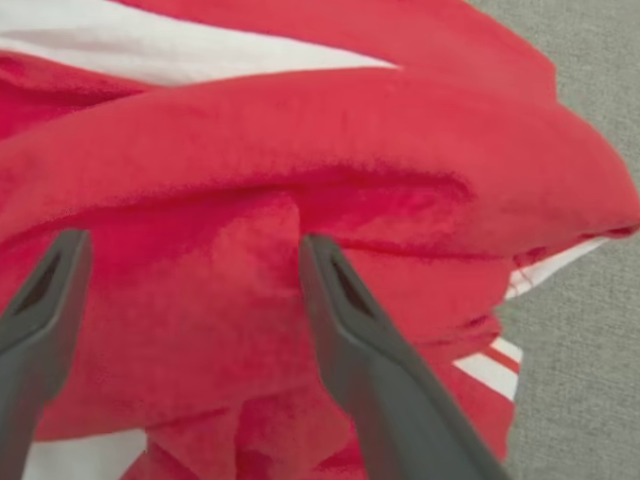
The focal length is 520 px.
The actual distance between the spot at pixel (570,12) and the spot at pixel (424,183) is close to 9.1 inches.
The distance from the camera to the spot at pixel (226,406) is 4.3 inches.
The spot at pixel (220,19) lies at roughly 4.9 inches from the camera.
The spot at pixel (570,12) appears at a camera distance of 11.7 inches.
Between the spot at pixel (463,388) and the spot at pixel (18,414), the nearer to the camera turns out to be the spot at pixel (18,414).
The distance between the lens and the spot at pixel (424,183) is 4.7 inches.
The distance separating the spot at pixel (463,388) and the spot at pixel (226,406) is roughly 3.3 inches.
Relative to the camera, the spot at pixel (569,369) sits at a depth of 8.7 inches.
